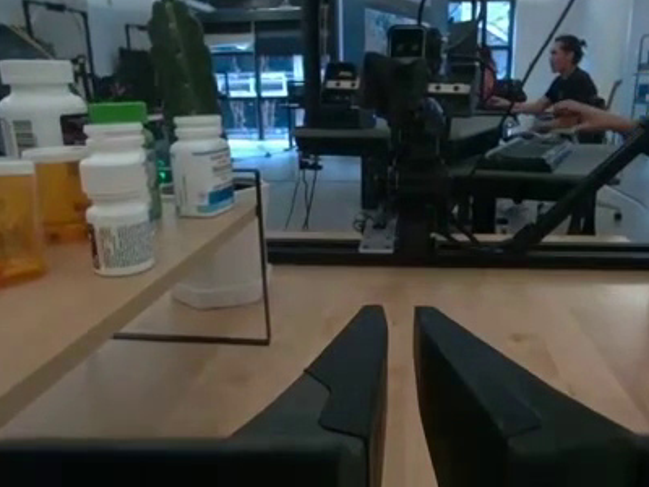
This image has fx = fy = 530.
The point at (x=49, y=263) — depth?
34.3 centimeters
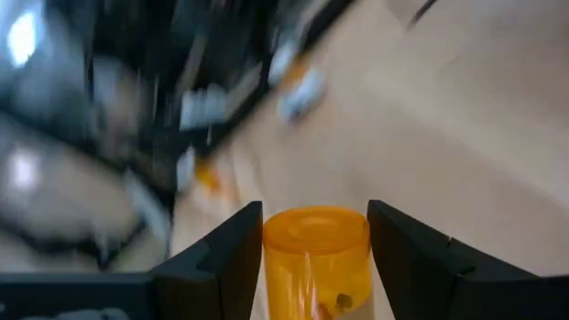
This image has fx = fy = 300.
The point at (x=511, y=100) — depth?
22.5 centimeters
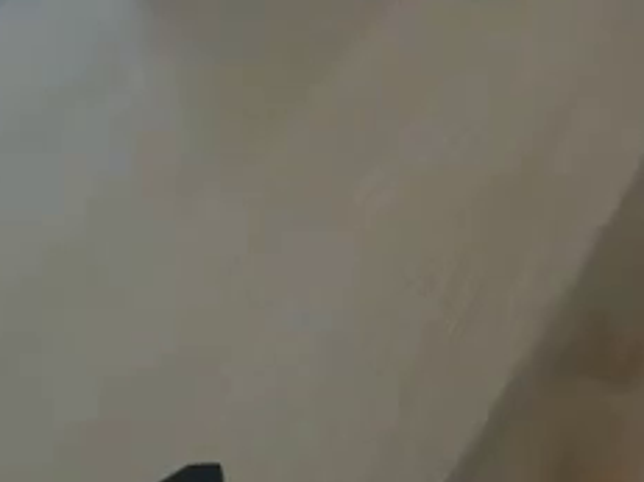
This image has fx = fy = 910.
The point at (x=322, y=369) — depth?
15.4 centimeters
